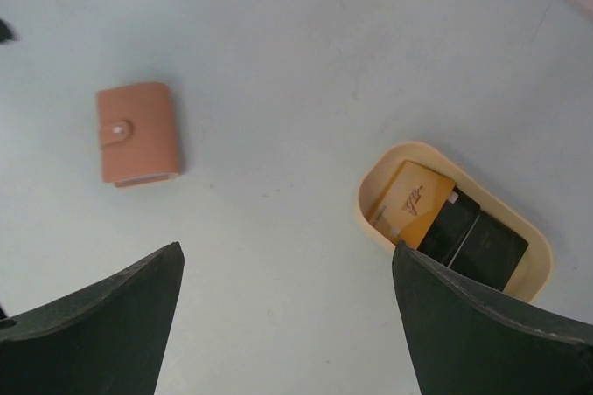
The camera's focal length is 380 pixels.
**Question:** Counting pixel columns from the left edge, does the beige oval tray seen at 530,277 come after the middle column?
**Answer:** Yes

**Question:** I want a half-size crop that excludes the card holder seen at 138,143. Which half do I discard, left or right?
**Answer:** Left

